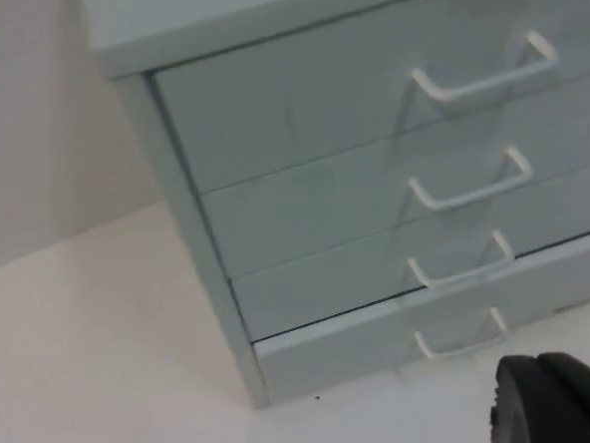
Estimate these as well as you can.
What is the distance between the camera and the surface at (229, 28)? 0.274 m.
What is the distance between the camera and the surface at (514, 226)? 0.439 m.
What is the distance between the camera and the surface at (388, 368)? 0.531 m.
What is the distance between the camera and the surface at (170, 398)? 0.534 m.
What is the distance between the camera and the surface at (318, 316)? 0.447 m.
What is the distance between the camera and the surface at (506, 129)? 0.368 m.
